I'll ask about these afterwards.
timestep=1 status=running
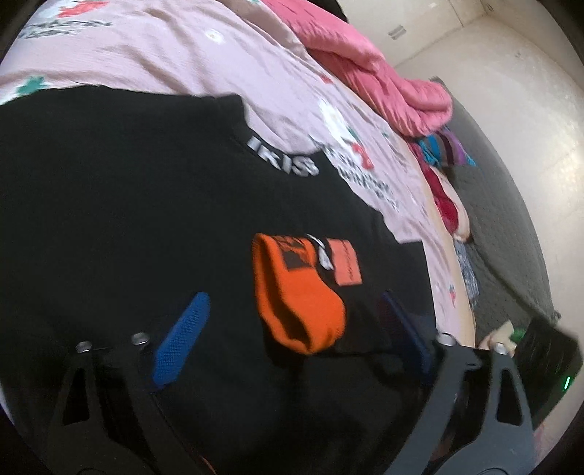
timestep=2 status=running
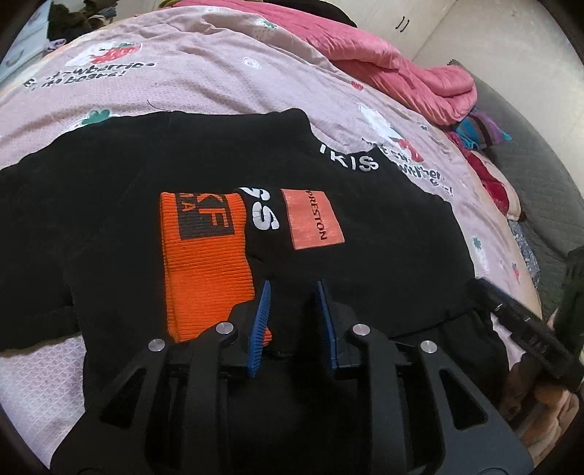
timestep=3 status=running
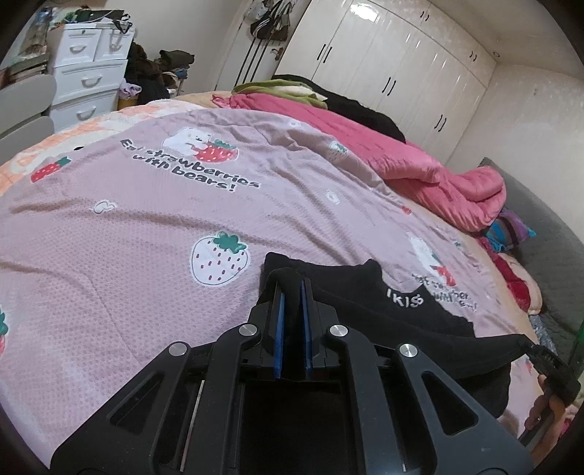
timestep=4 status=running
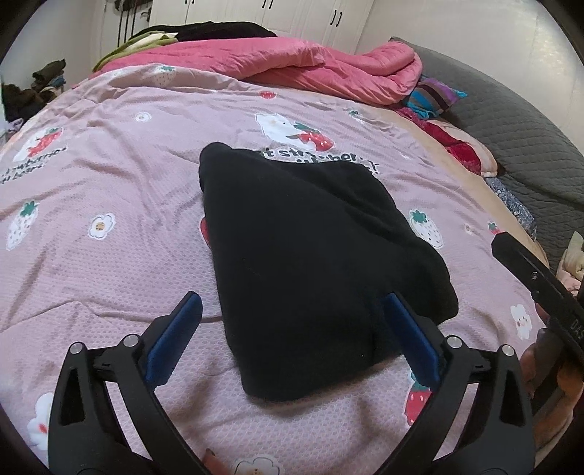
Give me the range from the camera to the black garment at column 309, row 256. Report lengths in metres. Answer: about 0.145 metres
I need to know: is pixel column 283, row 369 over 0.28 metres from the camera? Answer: no
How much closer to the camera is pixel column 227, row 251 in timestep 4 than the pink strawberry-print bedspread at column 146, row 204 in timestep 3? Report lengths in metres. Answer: 0.074 metres
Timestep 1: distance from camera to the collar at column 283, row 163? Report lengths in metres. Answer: about 0.213 metres
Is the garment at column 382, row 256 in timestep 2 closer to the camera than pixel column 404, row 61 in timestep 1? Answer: yes
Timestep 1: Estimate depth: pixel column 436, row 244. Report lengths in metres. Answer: about 0.513 metres
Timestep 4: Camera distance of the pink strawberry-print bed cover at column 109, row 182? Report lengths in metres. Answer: about 0.207 metres
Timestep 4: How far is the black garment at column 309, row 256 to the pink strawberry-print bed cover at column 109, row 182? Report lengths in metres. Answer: about 0.258 metres
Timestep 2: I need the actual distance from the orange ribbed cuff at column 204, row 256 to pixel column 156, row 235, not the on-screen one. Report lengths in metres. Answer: about 0.027 metres
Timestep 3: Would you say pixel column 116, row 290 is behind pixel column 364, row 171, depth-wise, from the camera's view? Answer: no
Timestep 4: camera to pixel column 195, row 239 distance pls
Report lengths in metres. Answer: about 0.204 metres
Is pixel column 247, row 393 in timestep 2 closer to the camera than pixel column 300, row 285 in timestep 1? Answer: yes
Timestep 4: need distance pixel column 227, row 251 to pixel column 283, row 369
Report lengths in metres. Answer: about 0.085 metres
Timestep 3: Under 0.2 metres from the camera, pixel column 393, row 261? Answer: no
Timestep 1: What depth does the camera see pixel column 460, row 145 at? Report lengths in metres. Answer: about 1.084 metres
